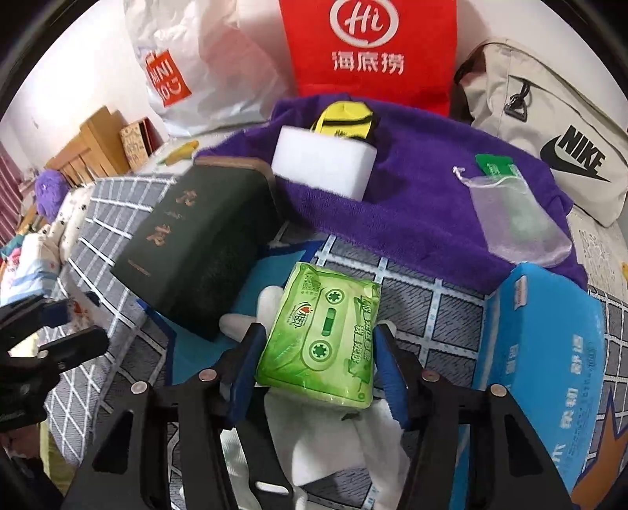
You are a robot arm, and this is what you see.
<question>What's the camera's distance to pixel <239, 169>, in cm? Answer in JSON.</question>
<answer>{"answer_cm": 15}</answer>
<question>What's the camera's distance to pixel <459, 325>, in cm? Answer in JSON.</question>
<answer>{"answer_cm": 14}</answer>
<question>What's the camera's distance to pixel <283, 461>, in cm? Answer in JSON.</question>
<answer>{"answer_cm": 9}</answer>
